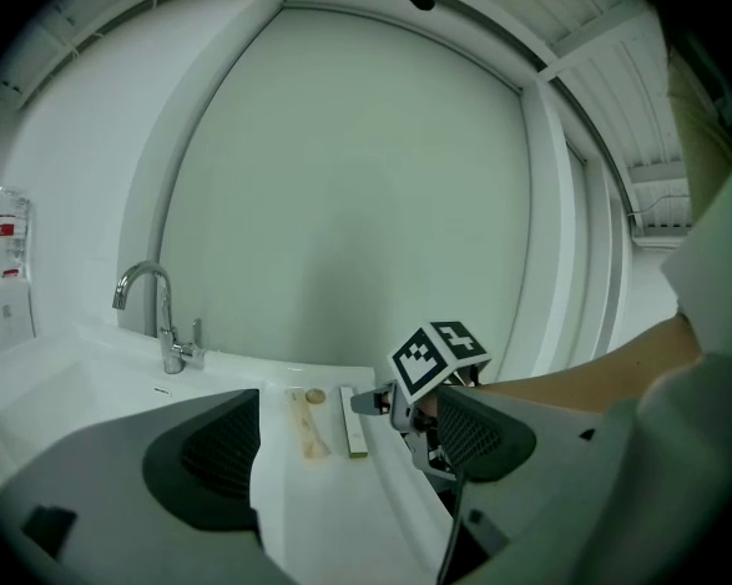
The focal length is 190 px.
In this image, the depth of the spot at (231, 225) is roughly 0.49 m.
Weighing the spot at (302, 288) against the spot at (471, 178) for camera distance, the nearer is the spot at (302, 288).
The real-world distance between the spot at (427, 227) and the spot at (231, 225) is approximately 0.65 m.
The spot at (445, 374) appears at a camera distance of 0.15 m.
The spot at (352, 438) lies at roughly 0.29 m from the camera.
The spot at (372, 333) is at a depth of 0.63 m.
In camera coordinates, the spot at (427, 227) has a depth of 0.64 m.
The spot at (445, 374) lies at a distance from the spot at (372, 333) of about 0.49 m.
